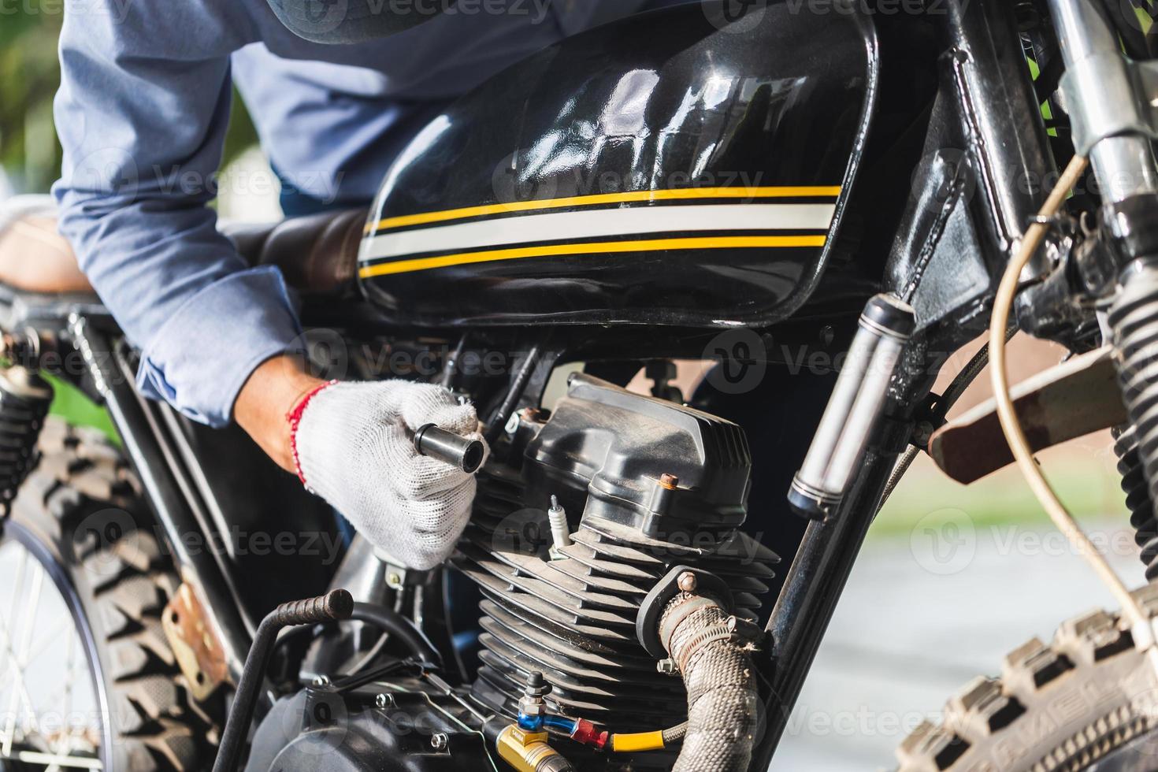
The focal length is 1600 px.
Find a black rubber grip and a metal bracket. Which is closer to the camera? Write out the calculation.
Black rubber grip: pixel (317, 609), depth ≈ 99.9 cm
Metal bracket: pixel (194, 643), depth ≈ 127.0 cm
Depths: 99.9 < 127.0
Closer: black rubber grip
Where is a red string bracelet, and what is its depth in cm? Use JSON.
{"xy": [297, 421], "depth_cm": 106.5}
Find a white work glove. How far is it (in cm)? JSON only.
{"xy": [388, 464], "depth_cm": 100.7}
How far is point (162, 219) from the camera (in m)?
1.158
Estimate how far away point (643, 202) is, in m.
0.927
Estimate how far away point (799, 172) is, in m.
0.890
